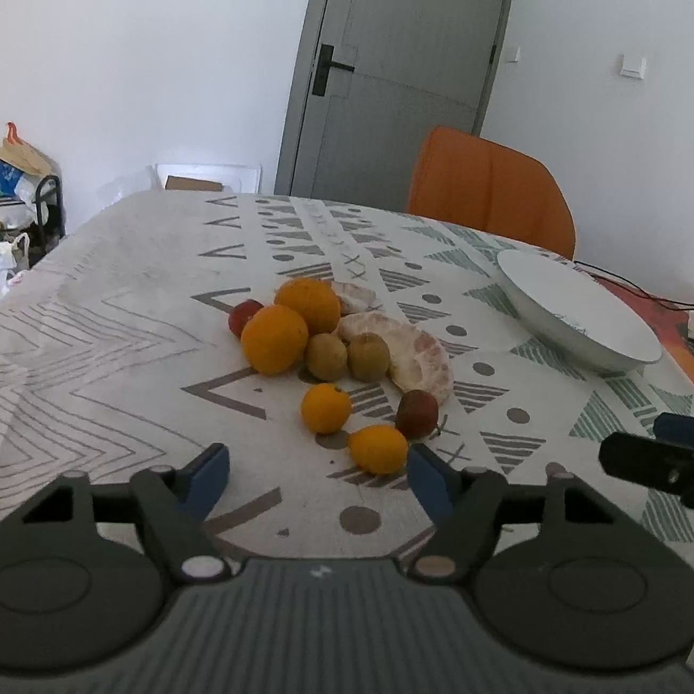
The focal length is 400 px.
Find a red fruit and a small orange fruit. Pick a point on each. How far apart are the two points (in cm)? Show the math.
Red fruit: pixel (242, 307), depth ≈ 24.2 cm
Small orange fruit: pixel (325, 408), depth ≈ 19.0 cm
Difference across the image ≈ 7.5 cm
Depth difference = 24.2 − 19.0 = 5.2 cm
Straight-line distance = √(difference across the image² + depth difference²) = √(7.5² + 5.2²) = 9.1 cm
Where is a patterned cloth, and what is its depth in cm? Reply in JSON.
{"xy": [109, 367], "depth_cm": 20.2}
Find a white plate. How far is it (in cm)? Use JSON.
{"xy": [559, 302], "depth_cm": 39.4}
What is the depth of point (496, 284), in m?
0.403
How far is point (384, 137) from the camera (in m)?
1.559
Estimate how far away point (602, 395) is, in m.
0.274
